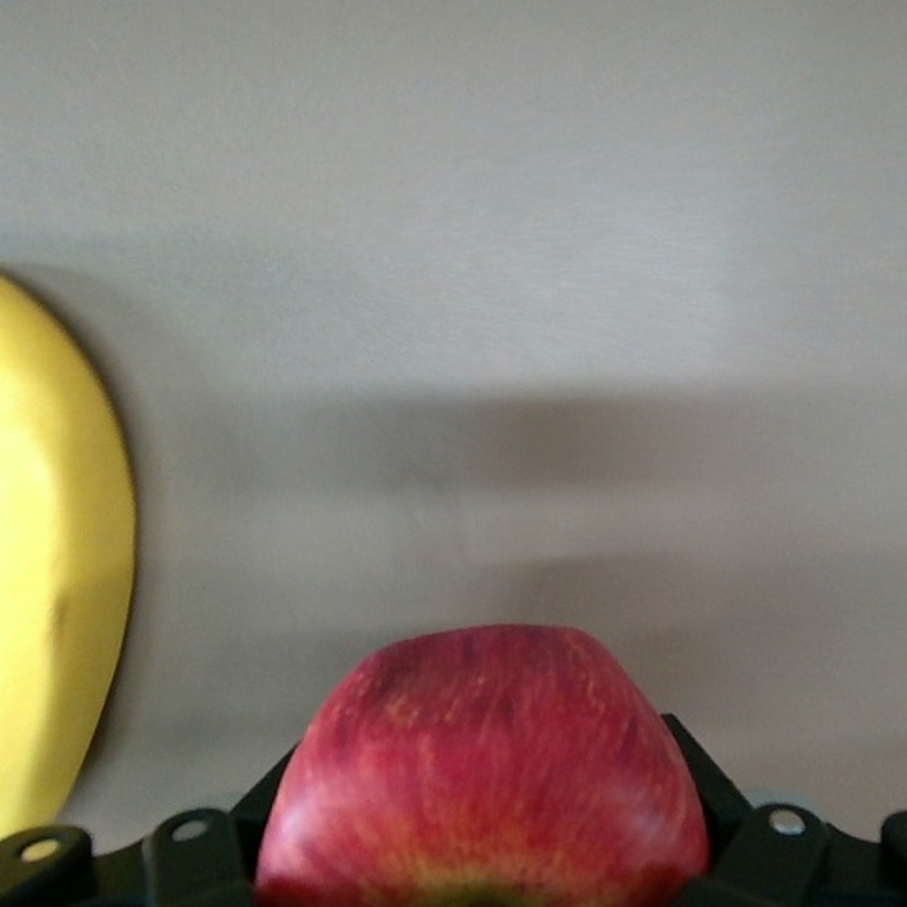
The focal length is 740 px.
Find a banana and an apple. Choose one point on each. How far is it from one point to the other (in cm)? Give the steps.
Banana: at (25, 569), depth ≈ 18.5 cm
Apple: at (484, 758), depth ≈ 9.5 cm
Gap in the image plane ≈ 12.6 cm
Depth gap = 18.5 - 9.5 = 9.0 cm
Straight-line distance = √(gap in the image plane² + depth gap²) = √(12.6² + 9.0²) = 15.5 cm
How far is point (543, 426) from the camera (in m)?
0.22
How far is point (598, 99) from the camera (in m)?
0.20
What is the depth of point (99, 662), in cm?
21.0
